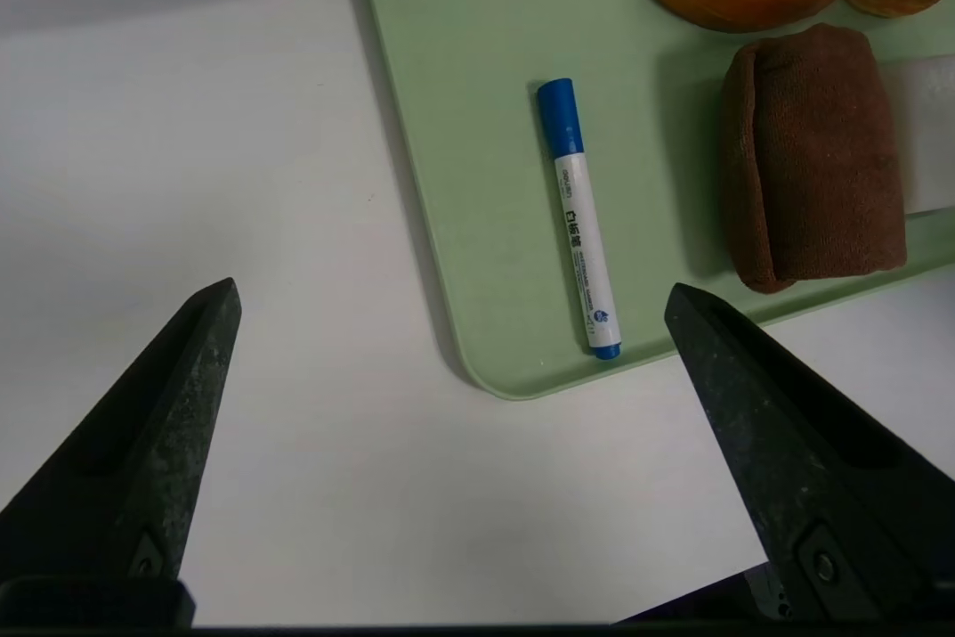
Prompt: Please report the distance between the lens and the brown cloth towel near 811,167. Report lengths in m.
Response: Approximately 0.271 m.

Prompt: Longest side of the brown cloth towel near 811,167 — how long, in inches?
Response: Approximately 4.6 in.

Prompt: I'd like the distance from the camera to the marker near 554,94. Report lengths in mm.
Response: Approximately 288 mm.

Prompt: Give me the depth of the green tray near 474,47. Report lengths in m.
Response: Approximately 0.294 m.

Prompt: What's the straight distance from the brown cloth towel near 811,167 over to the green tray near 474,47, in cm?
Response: Approximately 17.3 cm.

